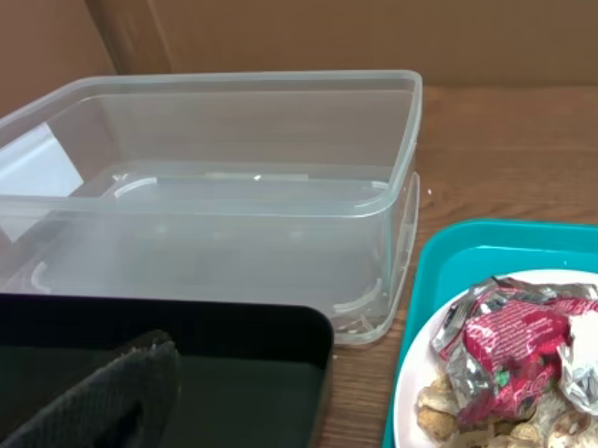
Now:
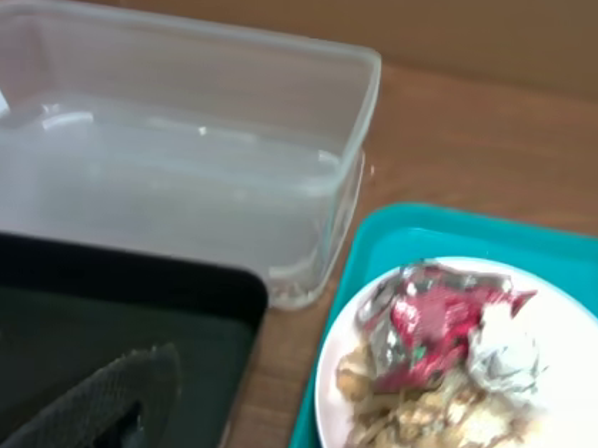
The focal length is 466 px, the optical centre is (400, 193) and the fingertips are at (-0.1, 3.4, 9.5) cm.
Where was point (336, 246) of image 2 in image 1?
[399, 274]
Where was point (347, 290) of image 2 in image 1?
[417, 319]
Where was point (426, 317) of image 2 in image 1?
[504, 338]
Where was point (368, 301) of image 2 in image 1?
[441, 328]
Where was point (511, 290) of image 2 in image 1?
out of view
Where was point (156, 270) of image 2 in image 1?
[219, 319]
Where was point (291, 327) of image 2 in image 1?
[363, 365]
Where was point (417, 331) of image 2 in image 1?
[497, 355]
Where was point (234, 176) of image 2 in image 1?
[284, 211]
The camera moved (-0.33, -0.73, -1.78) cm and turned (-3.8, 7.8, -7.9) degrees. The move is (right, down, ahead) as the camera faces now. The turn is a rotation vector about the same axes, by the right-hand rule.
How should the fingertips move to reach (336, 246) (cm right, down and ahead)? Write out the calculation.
In image 1: (399, 274)
Lens distortion: small
Without the rotation = (399, 274) rotated by (3.8, -7.8, 7.9) degrees = (327, 238)
Shift in x = 327 - 336 = -9 px, too small to triangulate
Depth by eye: about 33.5 cm
Right of the camera = (x - centre x) * depth / focal length = (336 - 400) * 33.5 / 466 = -4.6 cm
Down from the camera = (y - centre y) * depth / focal length = (246 - 193) * 33.5 / 466 = 3.8 cm
From the fingertips = (right, down, depth) - fingertips = (-4.6, 3.8, 33.5) - (-0.1, 3.4, 9.5) = (-4.5, 0.4, 24.0) cm
If I closed now, would that point be between the fingertips? no
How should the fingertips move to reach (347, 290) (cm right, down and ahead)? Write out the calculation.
In image 1: (417, 319)
Lens distortion: small
Without the rotation = (417, 319) rotated by (3.8, -7.8, 7.9) degrees = (339, 284)
Shift in x = 339 - 347 = -8 px, too small to triangulate
Depth by eye: about 30.5 cm
Right of the camera = (x - centre x) * depth / focal length = (347 - 400) * 30.5 / 466 = -3.5 cm
Down from the camera = (y - centre y) * depth / focal length = (290 - 193) * 30.5 / 466 = 6.3 cm
From the fingertips = (right, down, depth) - fingertips = (-3.5, 6.3, 30.5) - (-0.1, 3.4, 9.5) = (-3.4, 2.9, 21.0) cm
If I closed now, would that point be between the fingertips? no
